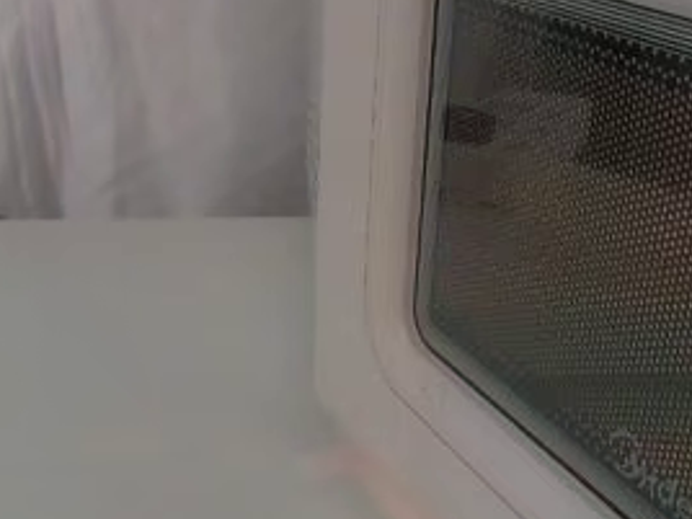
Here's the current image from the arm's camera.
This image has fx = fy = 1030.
From the camera, how far is the point at [303, 396] (centimeters)? No need to be exact. Number only. 44
How far does the camera sit from the point at [646, 40] (centimeters)? No need to be exact. Number only. 22
Please tell me whether the point at [321, 365] or the point at [458, 231] is farther from the camera. point at [321, 365]
